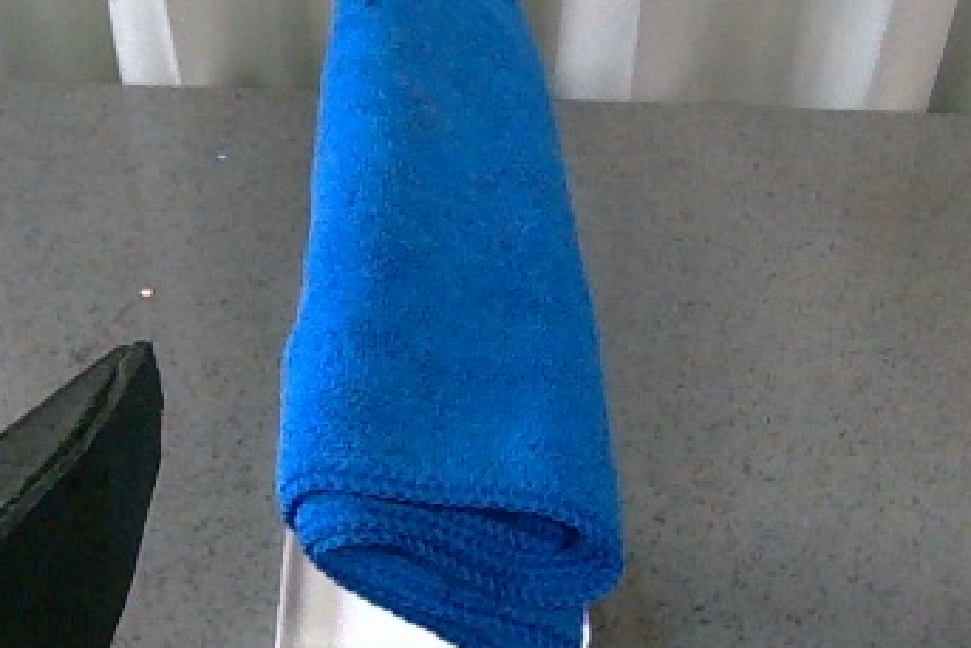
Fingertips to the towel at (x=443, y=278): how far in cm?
25.0
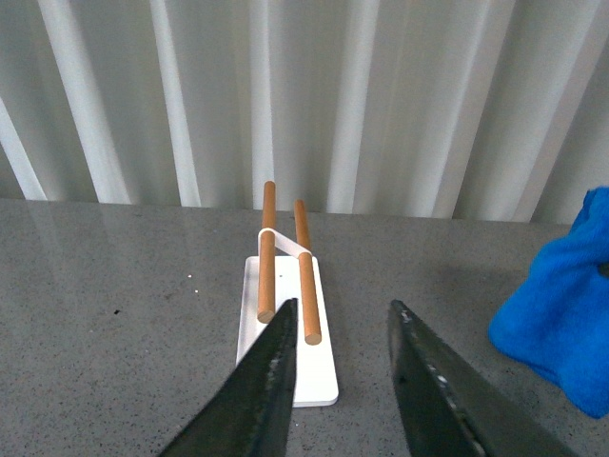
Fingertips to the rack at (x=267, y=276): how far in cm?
24.1
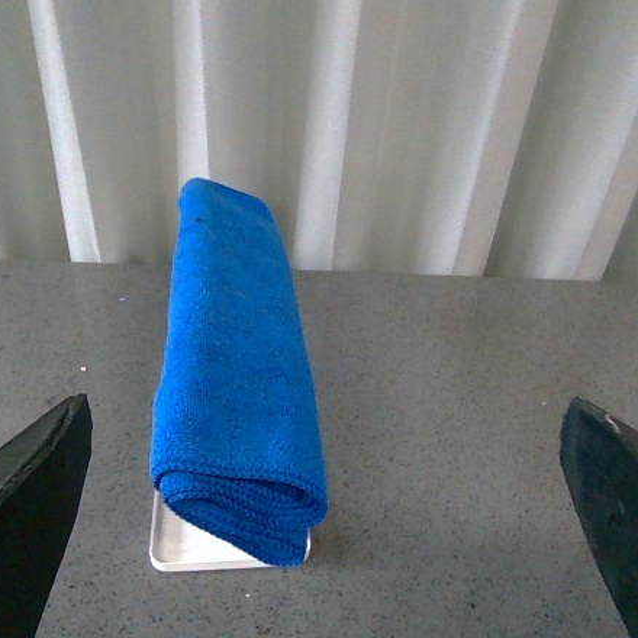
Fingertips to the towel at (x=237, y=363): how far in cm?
24.7
